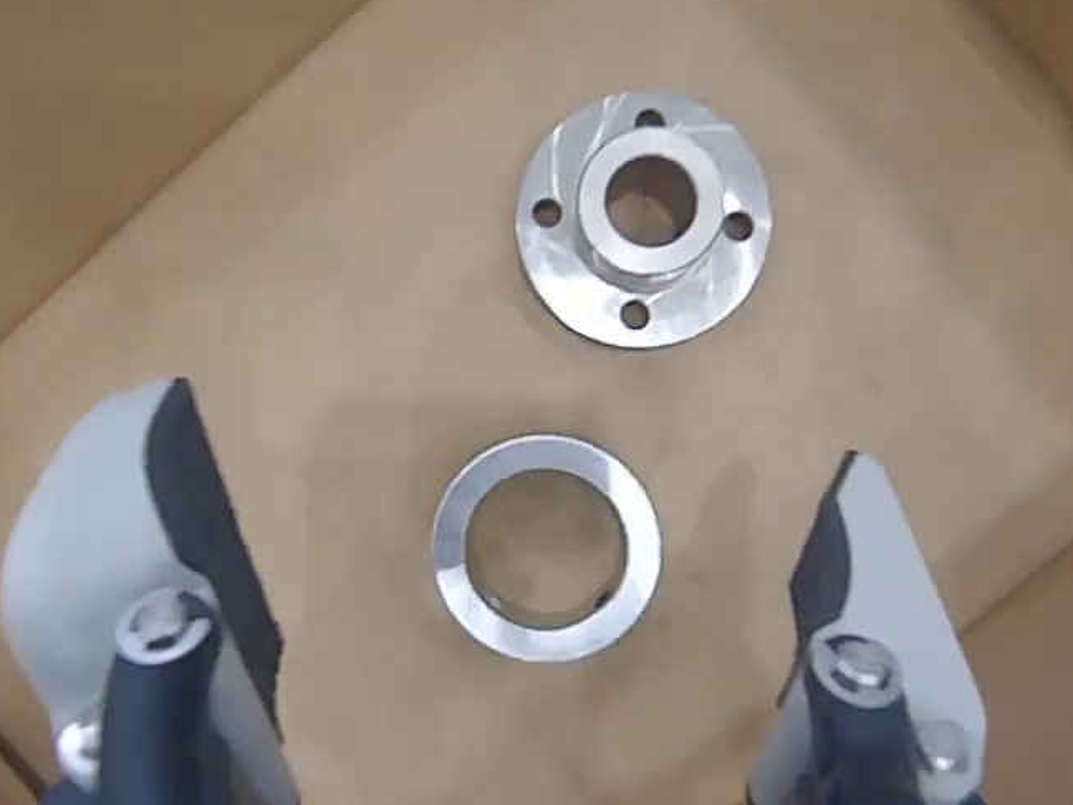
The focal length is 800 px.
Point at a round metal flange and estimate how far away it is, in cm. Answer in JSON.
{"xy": [691, 265], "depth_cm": 16.4}
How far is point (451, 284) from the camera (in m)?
0.18
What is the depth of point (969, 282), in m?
0.17
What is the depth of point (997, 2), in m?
0.17
